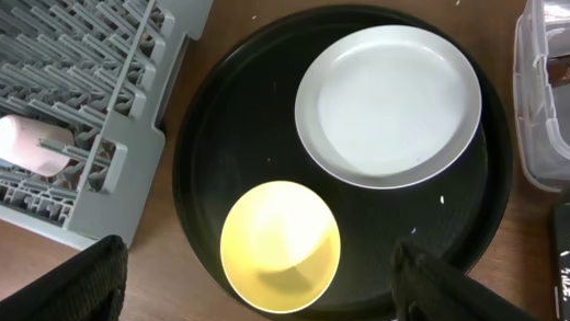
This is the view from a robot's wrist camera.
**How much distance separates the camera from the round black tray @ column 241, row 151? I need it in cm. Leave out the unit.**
44.3

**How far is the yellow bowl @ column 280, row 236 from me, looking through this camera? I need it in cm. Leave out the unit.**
38.1

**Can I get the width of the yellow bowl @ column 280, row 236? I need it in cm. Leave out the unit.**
12.0

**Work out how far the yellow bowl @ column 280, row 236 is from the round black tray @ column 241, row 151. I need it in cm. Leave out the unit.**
11.5

